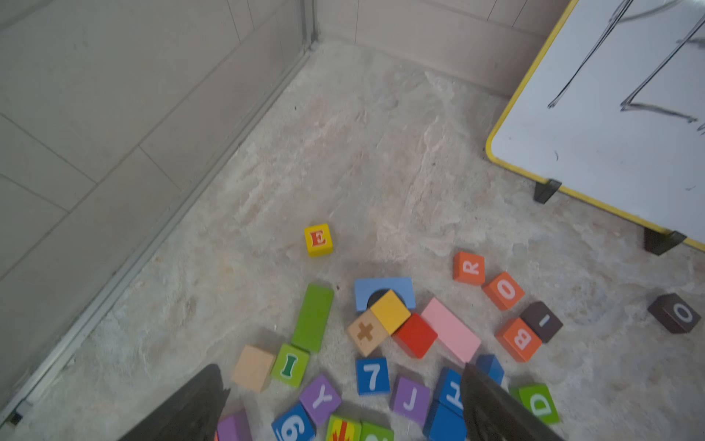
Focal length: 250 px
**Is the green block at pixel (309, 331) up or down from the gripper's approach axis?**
Go down.

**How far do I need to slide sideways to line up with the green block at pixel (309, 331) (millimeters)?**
That's 33 mm left.

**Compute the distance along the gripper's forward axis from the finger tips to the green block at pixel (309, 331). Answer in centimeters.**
Looks like 11.3 cm.

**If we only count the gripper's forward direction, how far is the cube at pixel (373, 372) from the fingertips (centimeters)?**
Approx. 8.8 cm.

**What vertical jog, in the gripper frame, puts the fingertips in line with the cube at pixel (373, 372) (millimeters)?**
It's 126 mm down in the gripper's frame.

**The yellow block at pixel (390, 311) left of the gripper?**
No.

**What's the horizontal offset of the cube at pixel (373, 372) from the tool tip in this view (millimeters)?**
Approximately 28 mm right.

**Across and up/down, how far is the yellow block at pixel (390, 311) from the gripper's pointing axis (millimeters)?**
You'd move 46 mm right and 84 mm down.

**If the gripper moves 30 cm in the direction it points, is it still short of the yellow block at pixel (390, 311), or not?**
No.

